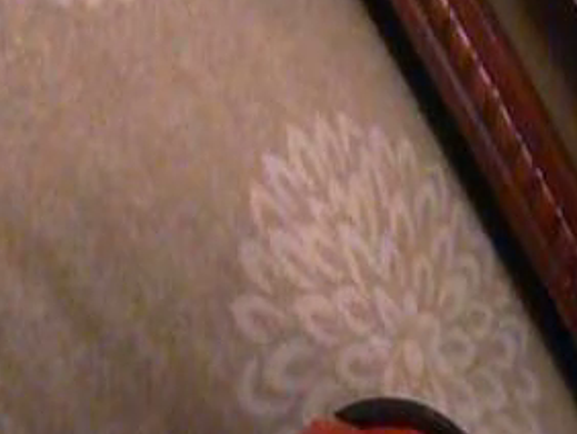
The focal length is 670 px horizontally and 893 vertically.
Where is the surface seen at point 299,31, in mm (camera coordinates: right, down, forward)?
(13, -158, 774)

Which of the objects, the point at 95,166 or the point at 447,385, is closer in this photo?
the point at 95,166

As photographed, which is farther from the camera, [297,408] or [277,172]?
[277,172]

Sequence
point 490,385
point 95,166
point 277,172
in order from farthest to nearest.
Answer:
point 490,385
point 277,172
point 95,166

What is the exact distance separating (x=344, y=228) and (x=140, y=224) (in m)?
0.236

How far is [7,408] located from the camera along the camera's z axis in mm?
448

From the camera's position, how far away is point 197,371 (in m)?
0.545

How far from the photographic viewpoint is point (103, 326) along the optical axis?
0.509m

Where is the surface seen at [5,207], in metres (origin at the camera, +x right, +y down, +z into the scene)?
(-0.210, -0.005, 0.496)

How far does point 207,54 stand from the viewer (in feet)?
2.217

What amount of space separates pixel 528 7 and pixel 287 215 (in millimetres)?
297

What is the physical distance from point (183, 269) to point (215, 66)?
181mm

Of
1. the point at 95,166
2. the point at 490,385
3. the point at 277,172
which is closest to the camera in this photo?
the point at 95,166

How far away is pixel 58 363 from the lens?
479 mm

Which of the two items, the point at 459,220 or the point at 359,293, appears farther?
the point at 459,220

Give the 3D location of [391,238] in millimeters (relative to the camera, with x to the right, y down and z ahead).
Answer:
(116, 19, 751)

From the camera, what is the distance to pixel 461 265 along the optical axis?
32.33 inches

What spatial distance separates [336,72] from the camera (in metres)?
0.790

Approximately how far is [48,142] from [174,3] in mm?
195

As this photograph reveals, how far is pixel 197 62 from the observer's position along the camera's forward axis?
0.663 m

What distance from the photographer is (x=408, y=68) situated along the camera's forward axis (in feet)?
2.901

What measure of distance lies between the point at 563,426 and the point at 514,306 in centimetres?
12.9

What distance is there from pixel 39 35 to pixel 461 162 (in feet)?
1.777
